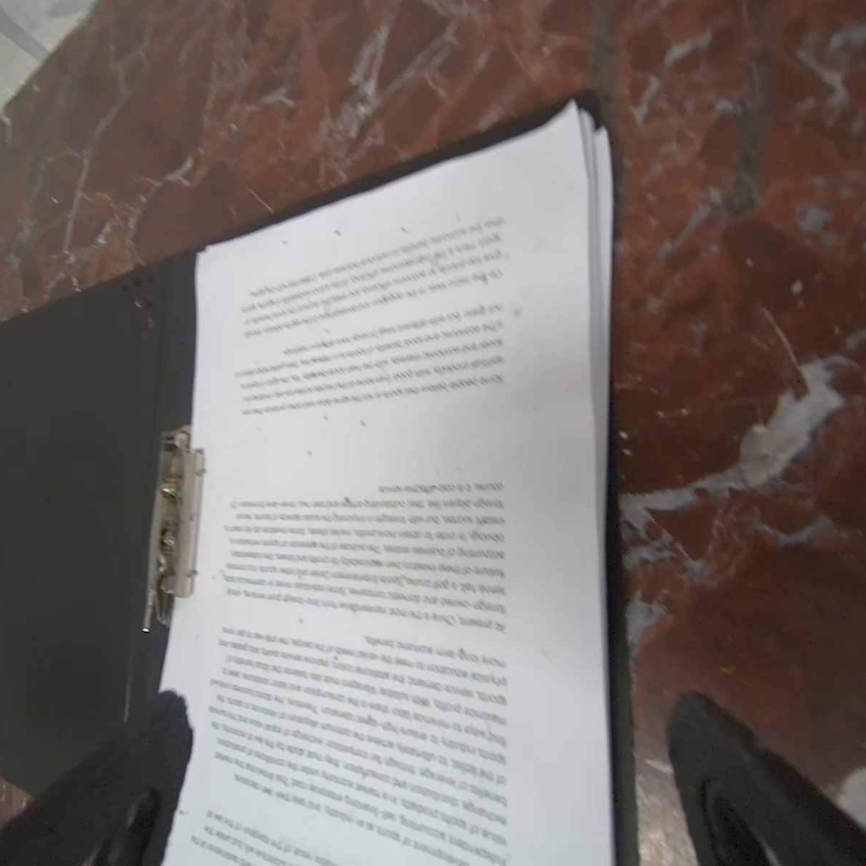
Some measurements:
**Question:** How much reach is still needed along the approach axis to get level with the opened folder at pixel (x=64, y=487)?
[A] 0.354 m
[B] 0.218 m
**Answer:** [B] 0.218 m

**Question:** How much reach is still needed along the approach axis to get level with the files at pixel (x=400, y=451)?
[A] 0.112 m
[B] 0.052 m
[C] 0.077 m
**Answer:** [A] 0.112 m

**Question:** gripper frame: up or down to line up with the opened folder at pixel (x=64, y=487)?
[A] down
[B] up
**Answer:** [A] down

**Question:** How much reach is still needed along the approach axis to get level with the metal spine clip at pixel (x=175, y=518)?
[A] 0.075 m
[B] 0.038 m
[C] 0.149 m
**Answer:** [C] 0.149 m

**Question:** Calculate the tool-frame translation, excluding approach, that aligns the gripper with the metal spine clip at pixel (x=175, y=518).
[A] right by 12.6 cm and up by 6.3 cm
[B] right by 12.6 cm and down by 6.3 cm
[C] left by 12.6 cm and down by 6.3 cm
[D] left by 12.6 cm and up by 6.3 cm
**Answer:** [C] left by 12.6 cm and down by 6.3 cm

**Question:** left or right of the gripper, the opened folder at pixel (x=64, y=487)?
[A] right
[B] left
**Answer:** [B] left

